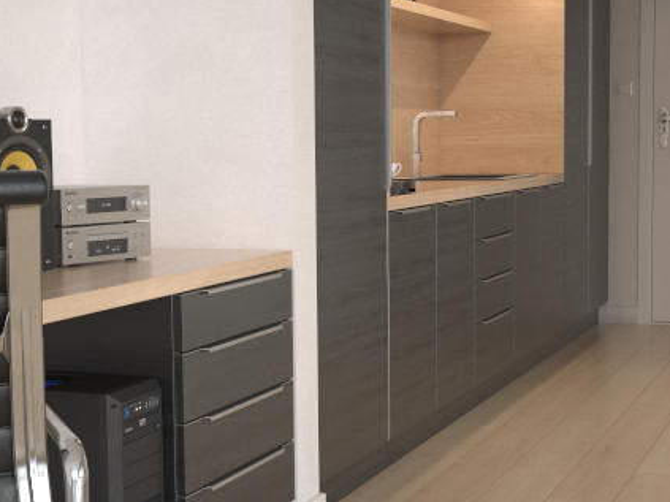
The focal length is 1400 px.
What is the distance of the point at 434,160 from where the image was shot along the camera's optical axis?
676cm

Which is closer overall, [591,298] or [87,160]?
[87,160]

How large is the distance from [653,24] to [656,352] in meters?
1.91

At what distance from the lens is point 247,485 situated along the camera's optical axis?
10.7 ft

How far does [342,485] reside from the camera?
403 centimetres

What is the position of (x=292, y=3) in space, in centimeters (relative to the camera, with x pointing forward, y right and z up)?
(347, -11, 61)

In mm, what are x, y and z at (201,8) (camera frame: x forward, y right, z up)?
(3545, -337, 612)

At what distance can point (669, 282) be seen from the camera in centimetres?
772

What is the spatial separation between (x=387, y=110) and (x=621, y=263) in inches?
154

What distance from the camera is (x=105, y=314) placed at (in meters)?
2.99

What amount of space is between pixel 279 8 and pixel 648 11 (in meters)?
4.59

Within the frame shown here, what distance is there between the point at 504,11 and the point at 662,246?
5.89 ft

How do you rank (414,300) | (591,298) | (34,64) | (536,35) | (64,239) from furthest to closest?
(591,298) → (536,35) → (414,300) → (34,64) → (64,239)

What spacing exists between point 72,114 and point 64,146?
93mm

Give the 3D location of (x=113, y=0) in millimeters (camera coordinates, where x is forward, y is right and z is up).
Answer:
(3631, -577, 651)

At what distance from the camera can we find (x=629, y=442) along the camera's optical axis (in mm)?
4761

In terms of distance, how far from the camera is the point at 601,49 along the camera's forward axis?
24.5 feet

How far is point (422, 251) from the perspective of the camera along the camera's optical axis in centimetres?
454

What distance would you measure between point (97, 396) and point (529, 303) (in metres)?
3.51

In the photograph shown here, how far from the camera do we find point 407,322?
4415 mm

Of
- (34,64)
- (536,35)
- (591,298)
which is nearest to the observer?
(34,64)

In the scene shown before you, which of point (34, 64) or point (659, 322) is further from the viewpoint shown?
point (659, 322)

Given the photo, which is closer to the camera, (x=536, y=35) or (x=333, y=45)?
(x=333, y=45)
